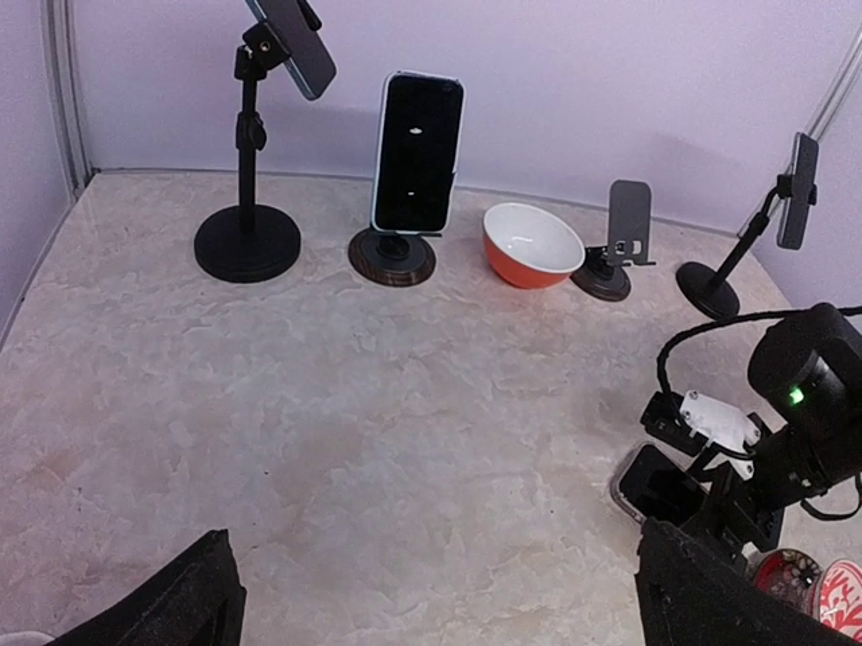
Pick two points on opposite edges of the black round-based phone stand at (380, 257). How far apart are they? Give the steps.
Real span ≈ 9.2 cm
Edges: (349, 253), (436, 266)
Span in the image = sqrt((436 - 349)^2 + (266 - 253)^2) = 88 px
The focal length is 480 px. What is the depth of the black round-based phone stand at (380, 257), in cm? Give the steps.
Distance from the camera = focal length * real span / span in the image = 480 * 9.2 / 88 = 50.2 cm
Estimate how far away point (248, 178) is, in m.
0.398
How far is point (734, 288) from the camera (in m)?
0.662
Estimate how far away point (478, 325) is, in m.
0.466
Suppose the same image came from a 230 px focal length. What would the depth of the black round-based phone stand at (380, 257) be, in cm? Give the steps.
Distance from the camera = focal length * real span / span in the image = 230 * 9.2 / 88 = 24.0 cm
